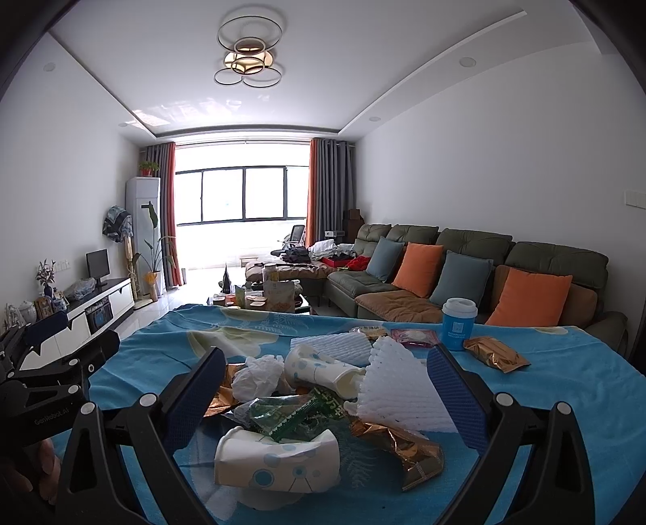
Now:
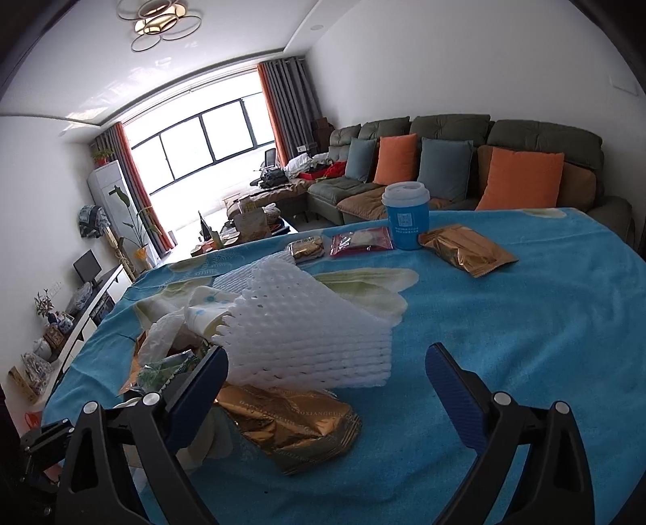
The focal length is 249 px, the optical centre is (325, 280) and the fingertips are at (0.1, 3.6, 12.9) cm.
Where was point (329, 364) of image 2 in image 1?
[431, 414]
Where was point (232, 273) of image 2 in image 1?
[310, 338]
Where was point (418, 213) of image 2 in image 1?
[468, 324]
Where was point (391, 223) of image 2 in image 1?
[444, 328]
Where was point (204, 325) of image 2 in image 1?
[333, 377]
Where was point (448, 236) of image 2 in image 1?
[485, 343]
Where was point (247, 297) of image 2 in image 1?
[376, 362]
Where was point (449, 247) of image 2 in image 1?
[486, 351]
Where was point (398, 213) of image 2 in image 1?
[454, 321]
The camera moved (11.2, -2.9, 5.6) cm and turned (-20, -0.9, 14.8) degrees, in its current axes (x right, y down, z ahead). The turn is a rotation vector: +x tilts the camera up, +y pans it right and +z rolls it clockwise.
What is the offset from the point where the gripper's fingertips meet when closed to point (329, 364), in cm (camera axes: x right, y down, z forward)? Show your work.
In image 1: (431, 414)
Lens distortion: too large to triangulate
Depth by eye ≈ 14.5 cm
Right of the camera ≈ 0.2 cm
Down from the camera ≈ 5.1 cm
Offset = (right, down, depth) - fingertips = (0.2, 5.1, 14.5) - (0.1, 3.6, 12.9) = (0.1, 1.5, 1.6) cm
Would the fingertips close on that exact spot? maybe
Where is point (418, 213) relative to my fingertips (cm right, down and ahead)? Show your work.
In image 1: (468, 324)
Lens distortion: too large to triangulate
Depth by eye ≈ 26.7 cm
Right of the camera ≈ 10.8 cm
Down from the camera ≈ -7.7 cm
Offset = (right, down, depth) - fingertips = (10.8, -7.7, 26.7) - (0.1, 3.6, 12.9) = (10.7, -11.3, 13.8) cm
Would the fingertips close on that exact spot? no
